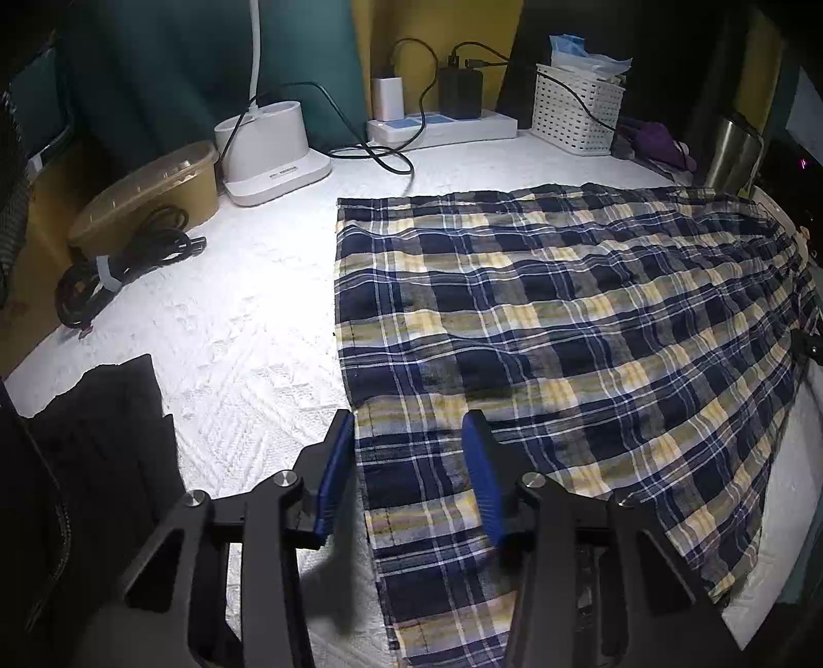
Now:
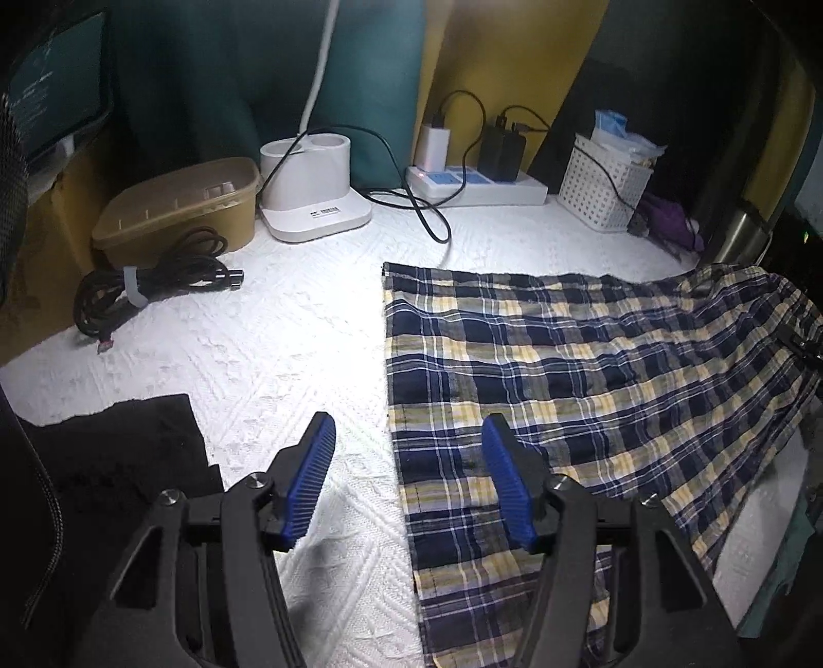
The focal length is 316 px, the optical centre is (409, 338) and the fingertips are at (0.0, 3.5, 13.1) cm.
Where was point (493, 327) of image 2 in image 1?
[455, 238]
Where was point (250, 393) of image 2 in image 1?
[204, 341]
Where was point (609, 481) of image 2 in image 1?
[617, 395]
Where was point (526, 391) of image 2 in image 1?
[498, 296]
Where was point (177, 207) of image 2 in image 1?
[139, 192]
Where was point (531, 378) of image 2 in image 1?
[503, 283]
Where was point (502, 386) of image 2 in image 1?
[467, 293]
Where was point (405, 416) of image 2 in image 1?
[353, 333]
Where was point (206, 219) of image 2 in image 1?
[166, 197]
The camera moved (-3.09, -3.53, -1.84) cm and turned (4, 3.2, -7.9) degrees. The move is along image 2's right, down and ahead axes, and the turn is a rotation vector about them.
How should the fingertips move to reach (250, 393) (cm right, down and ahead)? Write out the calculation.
Match in image 1: (204, 341)
Lens distortion: too large to triangulate
Depth by eye ≈ 15.8 cm
Right of the camera ≈ -8.9 cm
Down from the camera ≈ 3.1 cm
Offset = (right, down, depth) - fingertips = (-8.9, 3.1, 15.8) - (0.0, 3.5, 13.1) = (-8.9, -0.4, 2.7) cm
Is that point where the fingertips would close? no
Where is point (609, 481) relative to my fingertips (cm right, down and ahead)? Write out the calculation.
Match in image 1: (617, 395)
Lens distortion: too large to triangulate
Depth by eye ≈ 14.0 cm
Right of the camera ≈ 11.4 cm
Down from the camera ≈ 8.1 cm
Offset = (right, down, depth) - fingertips = (11.4, 8.1, 14.0) - (0.0, 3.5, 13.1) = (11.4, 4.6, 0.9) cm
Is that point where the fingertips would close? no
